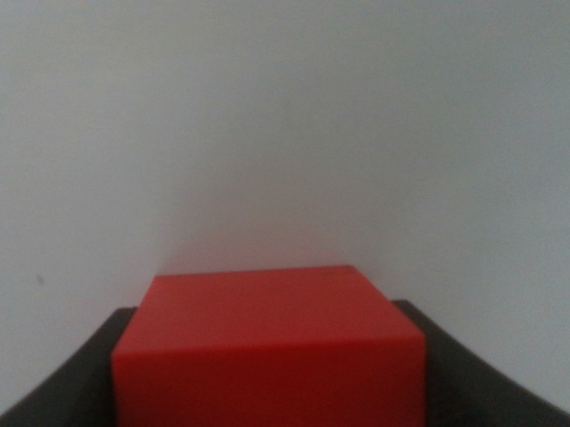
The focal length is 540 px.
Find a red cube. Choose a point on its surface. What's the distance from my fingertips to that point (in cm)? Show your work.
Where the fingertips would meet: at (273, 345), depth ≈ 11.9 cm
Red cube: at (276, 348), depth ≈ 9.1 cm
Forward = object depth - fingertip depth = 9.1 - 11.9 = -2.8 cm
Right of the fingertips ≈ 0.0 cm
Down from the fingertips ≈ -0.6 cm
Distance = √(forward² + right² + down²) = √((-2.8)² + 0.0² + (-0.6)²) = 2.9 cm
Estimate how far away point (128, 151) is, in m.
0.141
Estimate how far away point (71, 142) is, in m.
0.140
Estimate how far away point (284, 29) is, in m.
0.142
